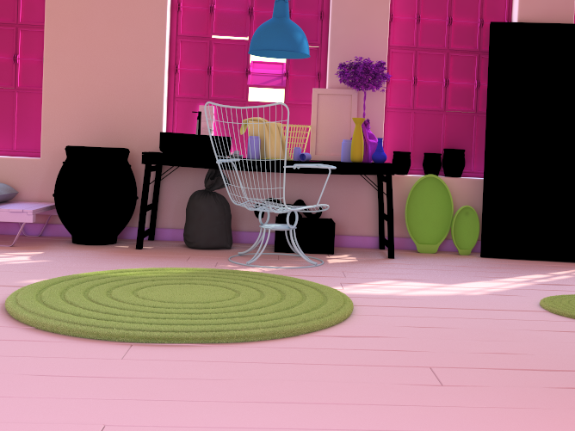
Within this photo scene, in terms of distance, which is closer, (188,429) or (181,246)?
(188,429)

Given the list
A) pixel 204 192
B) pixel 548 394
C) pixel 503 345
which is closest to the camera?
pixel 548 394

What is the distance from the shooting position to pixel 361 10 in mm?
7023

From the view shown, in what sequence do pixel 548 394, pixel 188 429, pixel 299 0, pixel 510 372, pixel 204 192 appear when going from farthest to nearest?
pixel 299 0 → pixel 204 192 → pixel 510 372 → pixel 548 394 → pixel 188 429

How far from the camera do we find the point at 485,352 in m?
3.52

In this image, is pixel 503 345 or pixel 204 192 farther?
pixel 204 192

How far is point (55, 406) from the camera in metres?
2.65

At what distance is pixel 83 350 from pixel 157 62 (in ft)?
13.8

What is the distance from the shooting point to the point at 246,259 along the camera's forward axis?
20.2ft

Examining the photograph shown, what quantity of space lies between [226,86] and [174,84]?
494mm

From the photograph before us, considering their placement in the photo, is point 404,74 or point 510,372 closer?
point 510,372

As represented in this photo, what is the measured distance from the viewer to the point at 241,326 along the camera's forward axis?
3648 mm

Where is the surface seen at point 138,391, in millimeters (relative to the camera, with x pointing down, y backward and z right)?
(636, -2831, -537)

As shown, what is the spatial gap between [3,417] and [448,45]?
5.81 m

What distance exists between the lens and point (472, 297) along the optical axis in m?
4.90

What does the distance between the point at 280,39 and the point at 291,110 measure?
3.99 ft

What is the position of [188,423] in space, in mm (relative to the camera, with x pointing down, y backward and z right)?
(671, -2524, -319)

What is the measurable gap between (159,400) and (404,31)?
5.36 meters

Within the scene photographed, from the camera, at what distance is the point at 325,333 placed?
3.80 m

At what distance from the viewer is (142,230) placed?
650 cm

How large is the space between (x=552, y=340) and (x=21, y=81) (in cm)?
549

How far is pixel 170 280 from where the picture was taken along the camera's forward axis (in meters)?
4.78

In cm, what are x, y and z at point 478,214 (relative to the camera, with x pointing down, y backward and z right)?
(-1, -720, 182)
